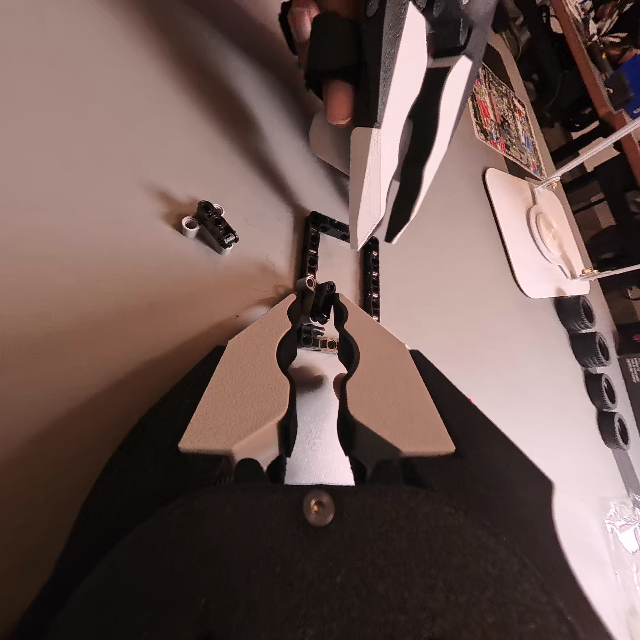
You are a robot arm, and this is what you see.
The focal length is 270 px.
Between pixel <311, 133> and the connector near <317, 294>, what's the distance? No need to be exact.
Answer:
10 cm
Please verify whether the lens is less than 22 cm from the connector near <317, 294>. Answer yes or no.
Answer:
Yes
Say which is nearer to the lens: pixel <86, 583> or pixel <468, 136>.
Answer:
Pixel <86, 583>
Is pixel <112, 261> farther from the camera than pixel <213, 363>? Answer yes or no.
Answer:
Yes
